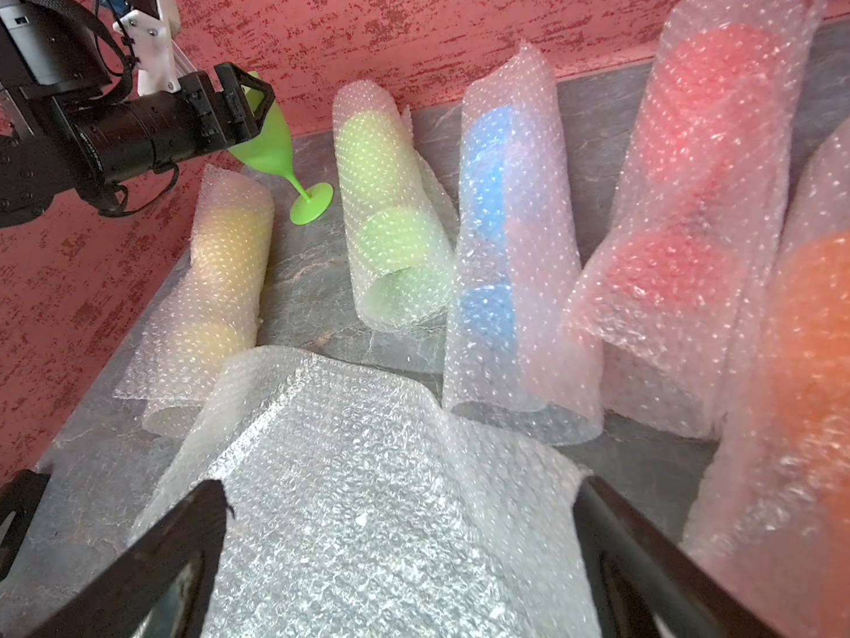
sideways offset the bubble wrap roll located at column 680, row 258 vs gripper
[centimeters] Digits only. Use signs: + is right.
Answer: 14.4
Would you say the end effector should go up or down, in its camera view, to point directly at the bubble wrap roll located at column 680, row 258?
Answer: up
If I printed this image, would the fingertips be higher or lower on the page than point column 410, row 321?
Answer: lower
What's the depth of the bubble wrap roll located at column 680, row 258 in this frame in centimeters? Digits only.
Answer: 19.8
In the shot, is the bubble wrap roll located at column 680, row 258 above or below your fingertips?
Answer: above
